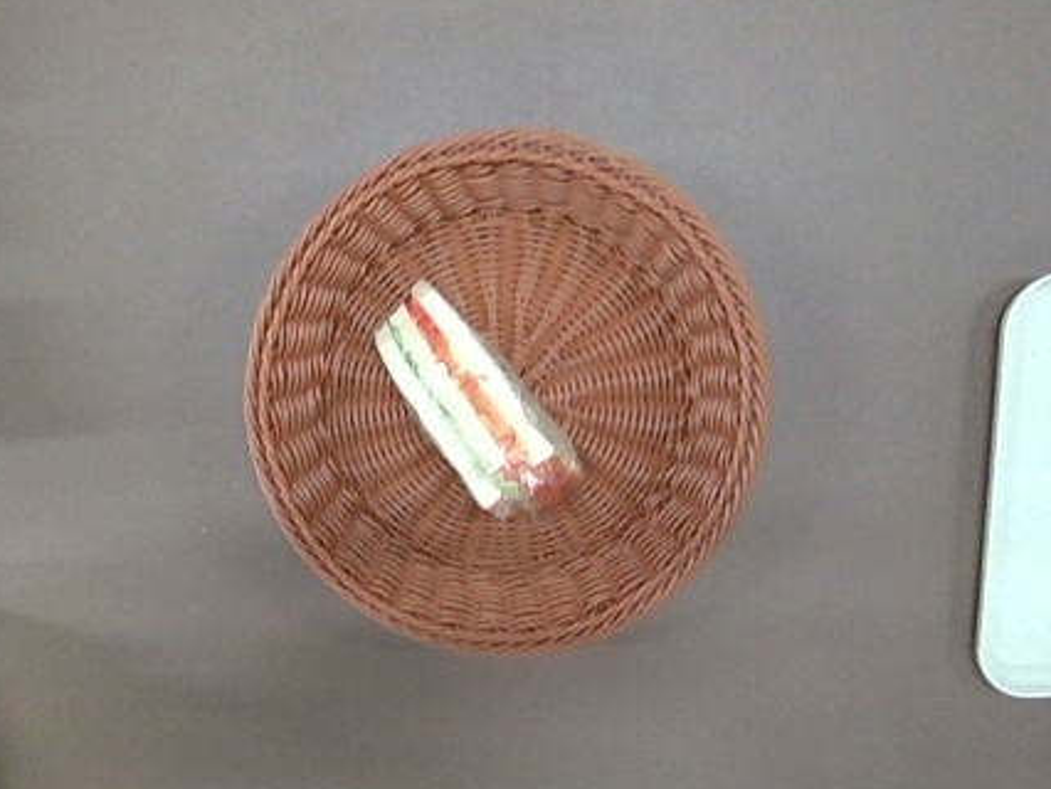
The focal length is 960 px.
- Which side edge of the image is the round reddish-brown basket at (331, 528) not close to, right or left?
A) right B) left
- A)
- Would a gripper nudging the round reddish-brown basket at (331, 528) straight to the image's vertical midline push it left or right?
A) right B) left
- A)
